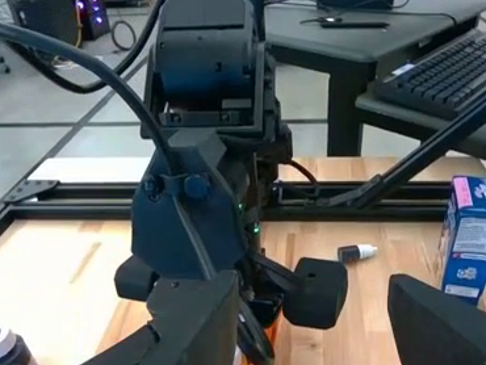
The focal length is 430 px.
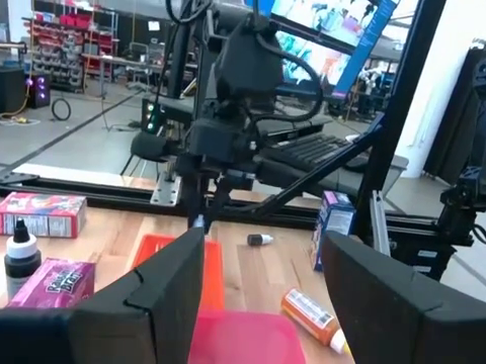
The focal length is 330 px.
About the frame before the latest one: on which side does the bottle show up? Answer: Left.
